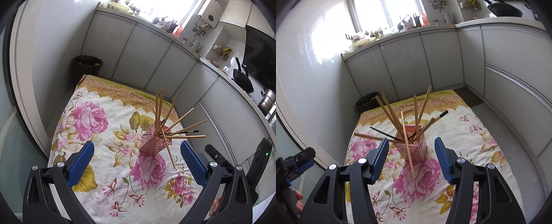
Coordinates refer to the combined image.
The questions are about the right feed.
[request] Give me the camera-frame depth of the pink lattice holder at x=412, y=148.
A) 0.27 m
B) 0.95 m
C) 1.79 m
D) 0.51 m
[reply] A)
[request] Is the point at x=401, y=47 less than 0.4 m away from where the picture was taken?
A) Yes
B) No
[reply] B)
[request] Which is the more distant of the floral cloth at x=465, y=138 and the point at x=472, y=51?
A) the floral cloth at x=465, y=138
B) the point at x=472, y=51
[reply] B)
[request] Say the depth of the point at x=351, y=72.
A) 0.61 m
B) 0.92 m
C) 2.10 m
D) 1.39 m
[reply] B)
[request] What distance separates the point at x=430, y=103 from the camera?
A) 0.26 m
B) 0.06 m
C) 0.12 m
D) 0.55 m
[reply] D)
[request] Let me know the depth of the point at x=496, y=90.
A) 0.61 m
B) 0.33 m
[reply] A)
